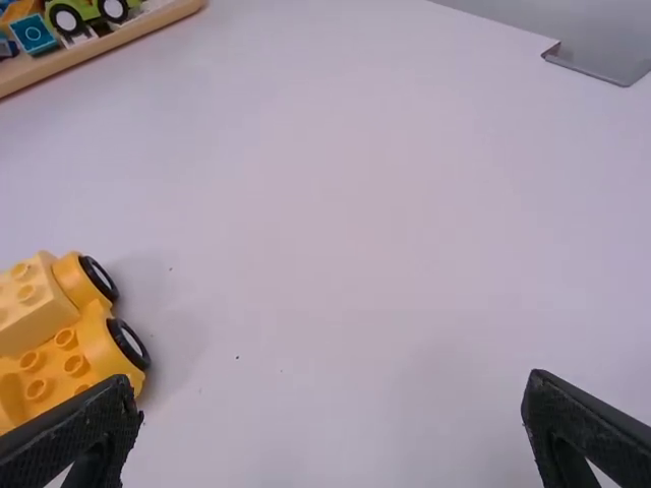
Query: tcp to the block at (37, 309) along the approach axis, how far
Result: 67mm.
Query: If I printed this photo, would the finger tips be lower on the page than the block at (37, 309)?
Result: Yes.
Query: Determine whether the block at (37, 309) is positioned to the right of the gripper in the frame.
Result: No.
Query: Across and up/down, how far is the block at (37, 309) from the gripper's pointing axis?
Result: Left: 122mm, then down: 23mm.
